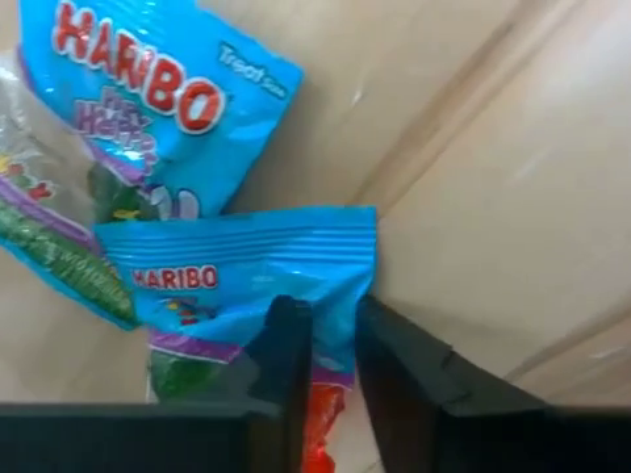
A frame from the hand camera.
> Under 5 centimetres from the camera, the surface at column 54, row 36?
No.
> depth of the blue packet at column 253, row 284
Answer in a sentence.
The range from the camera to the blue packet at column 253, row 284 is 9.7 centimetres.
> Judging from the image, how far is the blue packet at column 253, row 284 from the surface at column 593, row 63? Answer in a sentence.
The straight-line distance between the blue packet at column 253, row 284 and the surface at column 593, row 63 is 7.9 centimetres.
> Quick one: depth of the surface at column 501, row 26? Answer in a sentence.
In camera coordinates, the surface at column 501, row 26 has a depth of 8.1 centimetres.
